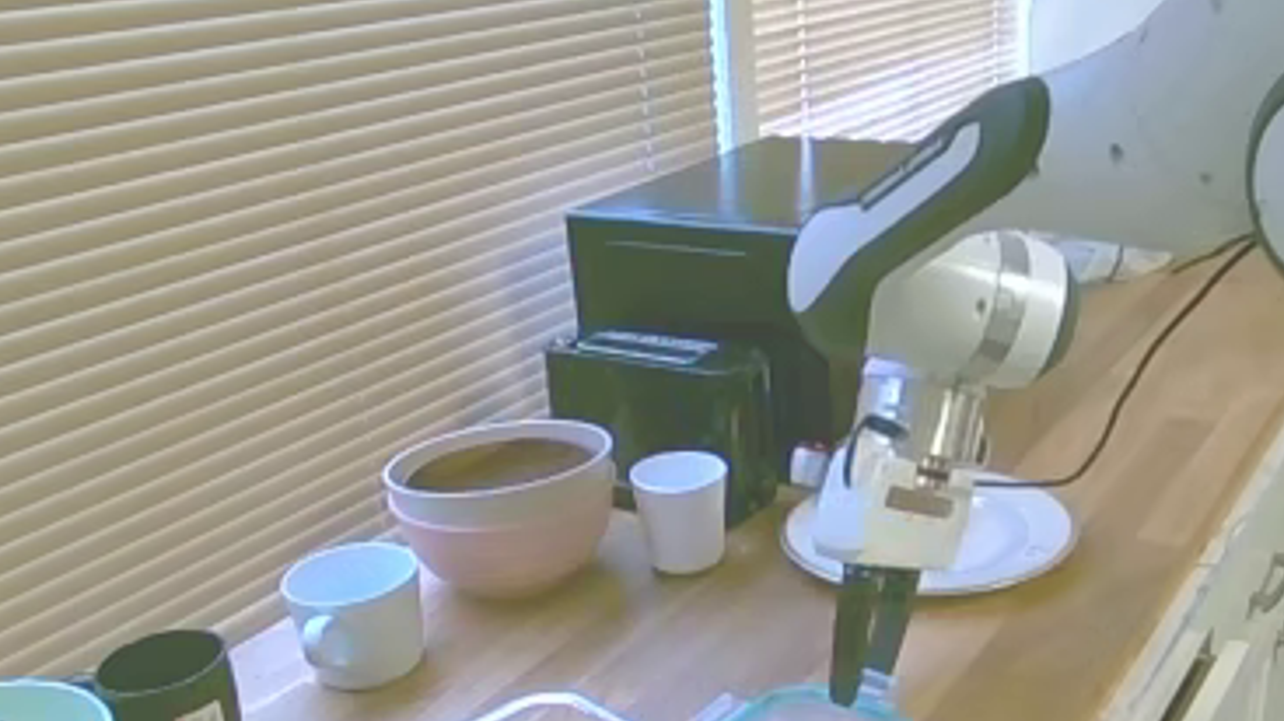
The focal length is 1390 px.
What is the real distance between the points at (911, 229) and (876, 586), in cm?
28.0
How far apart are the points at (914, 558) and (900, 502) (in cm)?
5.3
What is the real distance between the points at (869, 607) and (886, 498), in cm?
7.6
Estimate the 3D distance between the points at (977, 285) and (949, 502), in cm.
22.8
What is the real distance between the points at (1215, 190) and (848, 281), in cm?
23.0
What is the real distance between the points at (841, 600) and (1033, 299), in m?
0.238
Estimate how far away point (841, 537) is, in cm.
87.7
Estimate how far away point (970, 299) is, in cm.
82.0
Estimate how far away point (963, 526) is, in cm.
103.6
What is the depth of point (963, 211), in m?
0.699
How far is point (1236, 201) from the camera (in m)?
0.619
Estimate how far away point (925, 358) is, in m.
0.841
